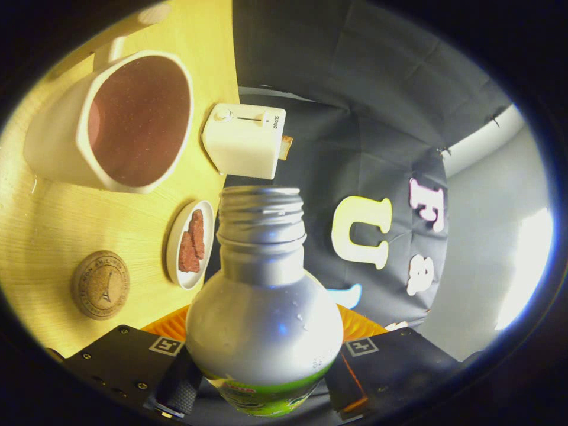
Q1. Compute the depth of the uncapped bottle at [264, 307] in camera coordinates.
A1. 6.0 cm.

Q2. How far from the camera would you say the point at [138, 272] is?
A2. 18.7 cm.

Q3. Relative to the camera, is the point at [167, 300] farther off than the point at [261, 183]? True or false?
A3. False.

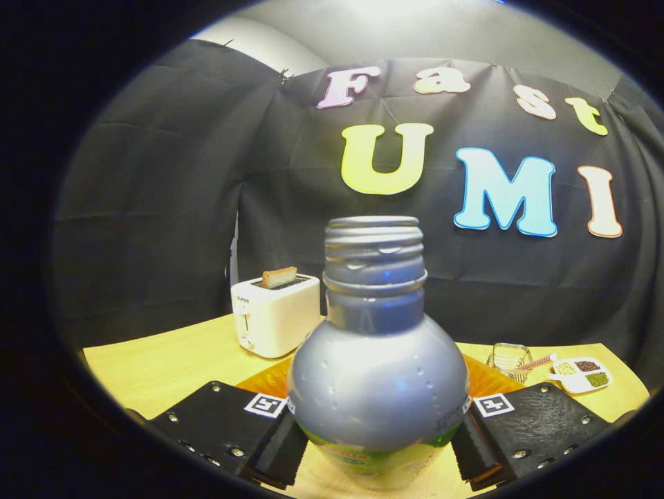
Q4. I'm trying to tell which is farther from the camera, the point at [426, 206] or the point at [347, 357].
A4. The point at [426, 206].

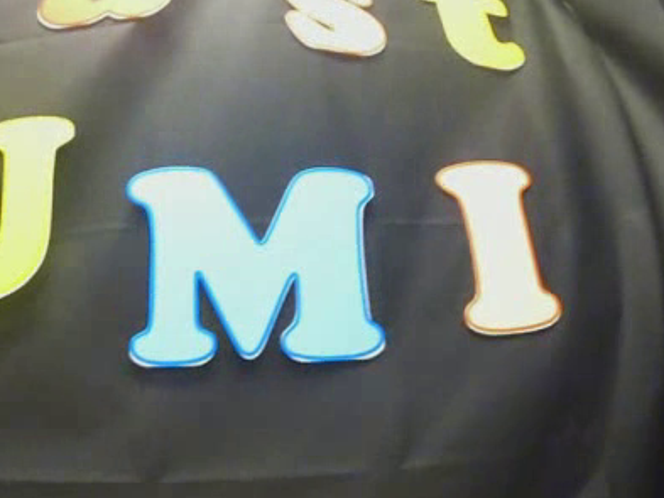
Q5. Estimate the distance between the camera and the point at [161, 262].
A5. 68.3 cm.

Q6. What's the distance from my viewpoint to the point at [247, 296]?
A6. 69.8 cm.

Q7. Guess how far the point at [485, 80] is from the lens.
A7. 92.3 cm.

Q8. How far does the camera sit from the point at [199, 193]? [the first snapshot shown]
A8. 39.7 cm.

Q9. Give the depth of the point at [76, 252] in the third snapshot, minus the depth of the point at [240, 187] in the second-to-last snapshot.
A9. -33.9 cm.

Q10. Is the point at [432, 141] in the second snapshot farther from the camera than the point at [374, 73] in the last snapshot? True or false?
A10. False.

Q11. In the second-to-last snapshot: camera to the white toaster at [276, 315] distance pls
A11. 41.5 cm.

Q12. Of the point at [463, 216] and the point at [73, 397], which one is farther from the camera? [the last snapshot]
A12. The point at [463, 216].

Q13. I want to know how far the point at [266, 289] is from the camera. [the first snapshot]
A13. 6.5 cm.

